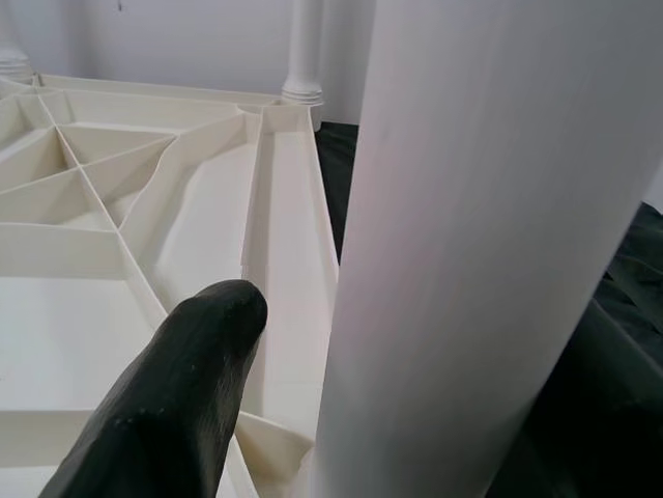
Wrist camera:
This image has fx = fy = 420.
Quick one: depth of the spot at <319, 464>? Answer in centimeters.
about 8.7 cm
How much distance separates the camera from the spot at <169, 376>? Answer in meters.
about 0.061 m
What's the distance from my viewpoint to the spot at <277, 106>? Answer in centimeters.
about 46.0 cm
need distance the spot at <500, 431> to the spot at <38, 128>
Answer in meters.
about 0.447 m
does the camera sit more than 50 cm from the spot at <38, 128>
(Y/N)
N
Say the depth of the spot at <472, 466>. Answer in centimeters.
about 6.6 cm
